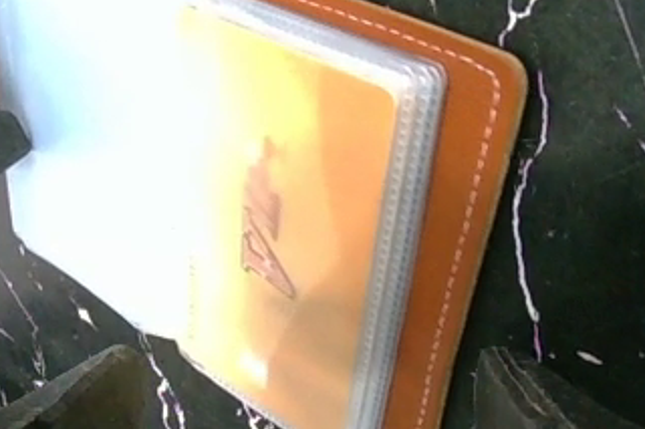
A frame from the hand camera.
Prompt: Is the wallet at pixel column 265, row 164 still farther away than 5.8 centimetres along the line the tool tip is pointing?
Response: No

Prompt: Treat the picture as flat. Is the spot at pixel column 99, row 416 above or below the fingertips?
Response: Below

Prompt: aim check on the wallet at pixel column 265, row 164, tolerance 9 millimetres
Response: No

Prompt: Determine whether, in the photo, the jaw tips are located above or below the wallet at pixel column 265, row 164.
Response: Below

